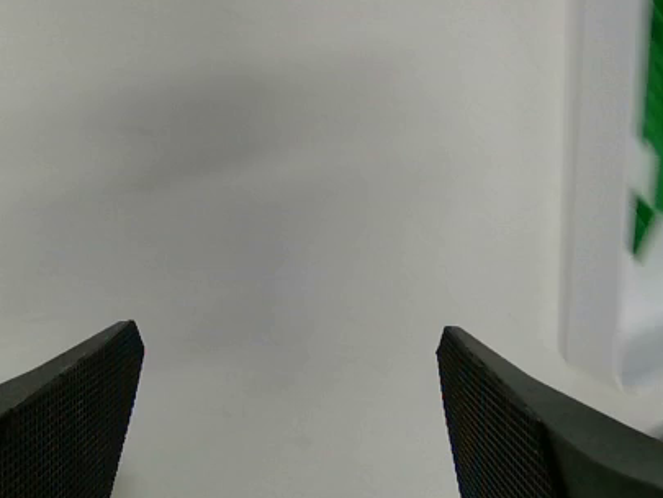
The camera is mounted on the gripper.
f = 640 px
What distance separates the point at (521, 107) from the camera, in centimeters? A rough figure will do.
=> The camera is 35 centimeters from the point at (521, 107).
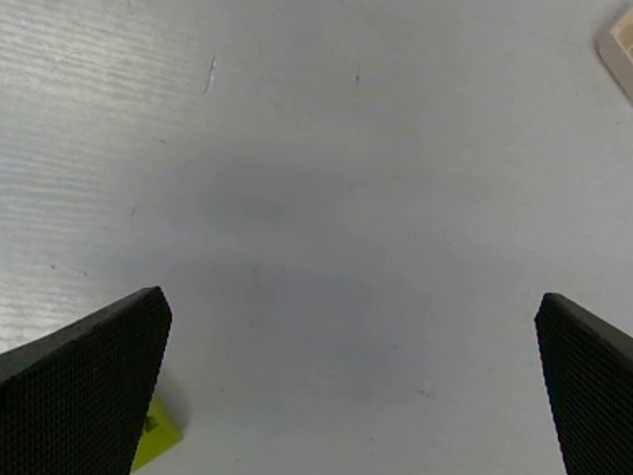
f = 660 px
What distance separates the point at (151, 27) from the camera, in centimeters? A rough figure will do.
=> The camera is 27 centimeters from the point at (151, 27).
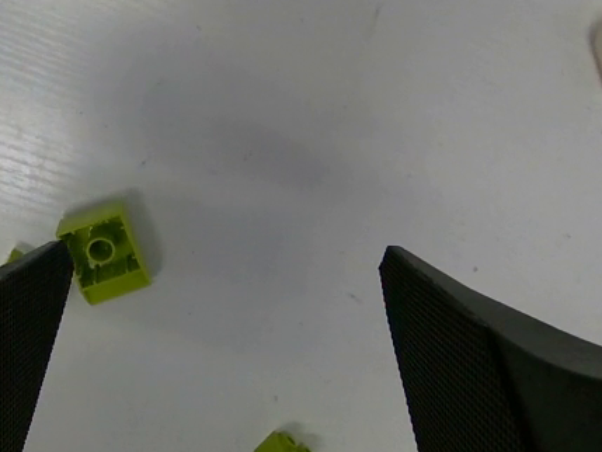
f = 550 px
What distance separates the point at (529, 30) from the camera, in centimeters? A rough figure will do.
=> The camera is 30 centimeters from the point at (529, 30).
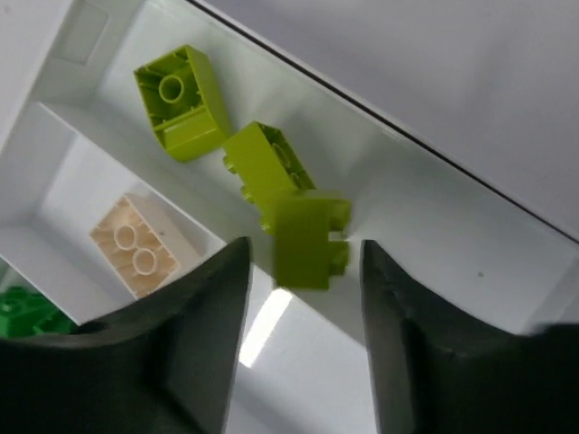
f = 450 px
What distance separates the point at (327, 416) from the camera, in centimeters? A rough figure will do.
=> The camera is 22 centimeters from the point at (327, 416).
